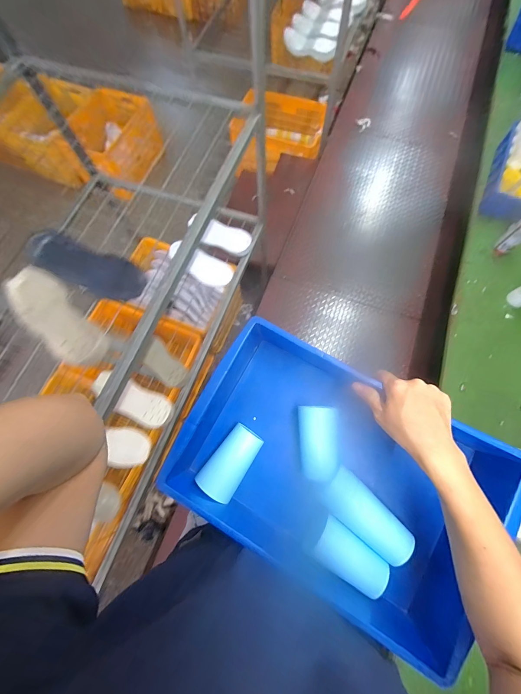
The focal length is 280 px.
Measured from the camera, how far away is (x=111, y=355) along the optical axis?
24.14 inches

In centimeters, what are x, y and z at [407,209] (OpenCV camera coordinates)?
(82.5, -76.9, 158.1)

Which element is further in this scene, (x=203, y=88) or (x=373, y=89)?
(x=373, y=89)

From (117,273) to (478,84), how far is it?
2.627 meters

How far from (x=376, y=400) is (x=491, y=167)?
1.304 metres

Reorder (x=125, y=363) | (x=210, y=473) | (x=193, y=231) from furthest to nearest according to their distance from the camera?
(x=193, y=231) → (x=125, y=363) → (x=210, y=473)

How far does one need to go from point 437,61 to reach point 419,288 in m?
1.732

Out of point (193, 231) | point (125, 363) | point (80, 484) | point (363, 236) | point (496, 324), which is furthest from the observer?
point (363, 236)

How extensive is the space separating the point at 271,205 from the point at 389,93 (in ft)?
3.960

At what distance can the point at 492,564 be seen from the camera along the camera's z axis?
0.270m

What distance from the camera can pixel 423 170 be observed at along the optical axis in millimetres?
1648

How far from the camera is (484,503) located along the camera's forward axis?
0.289 m

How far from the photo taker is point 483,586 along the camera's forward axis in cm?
27.5

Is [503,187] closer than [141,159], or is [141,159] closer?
[503,187]

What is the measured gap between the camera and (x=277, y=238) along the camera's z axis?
1.585 m

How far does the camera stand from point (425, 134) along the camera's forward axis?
66.19 inches

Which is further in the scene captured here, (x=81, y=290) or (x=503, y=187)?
(x=503, y=187)

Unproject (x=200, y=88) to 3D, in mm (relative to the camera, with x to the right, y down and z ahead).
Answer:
(-340, -1477, 1611)

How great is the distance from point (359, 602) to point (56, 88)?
2750 millimetres

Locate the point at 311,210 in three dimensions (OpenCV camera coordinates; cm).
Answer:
(29.8, -80.0, 164.9)

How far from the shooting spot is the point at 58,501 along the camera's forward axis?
21.0cm

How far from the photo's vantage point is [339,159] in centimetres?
174.9

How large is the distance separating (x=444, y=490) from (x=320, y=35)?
2.092 m
